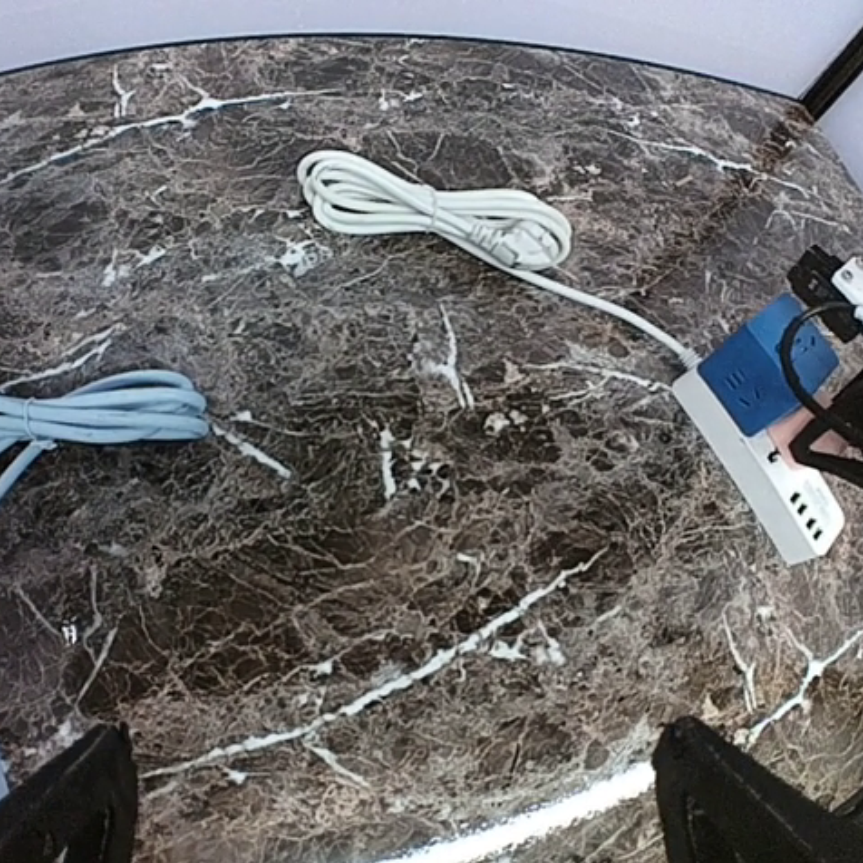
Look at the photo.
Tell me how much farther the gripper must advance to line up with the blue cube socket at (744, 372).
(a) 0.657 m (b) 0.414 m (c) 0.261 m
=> (c)
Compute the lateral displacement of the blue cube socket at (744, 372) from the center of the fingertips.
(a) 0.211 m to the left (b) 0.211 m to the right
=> (b)
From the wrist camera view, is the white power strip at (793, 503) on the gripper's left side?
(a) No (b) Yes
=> (a)
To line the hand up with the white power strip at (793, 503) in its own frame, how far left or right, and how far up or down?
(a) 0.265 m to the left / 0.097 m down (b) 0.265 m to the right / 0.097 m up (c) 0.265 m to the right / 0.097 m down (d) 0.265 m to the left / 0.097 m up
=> (c)
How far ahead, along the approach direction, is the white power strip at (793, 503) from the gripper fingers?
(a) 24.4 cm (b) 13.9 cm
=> (a)
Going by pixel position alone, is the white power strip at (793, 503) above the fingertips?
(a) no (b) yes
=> (b)
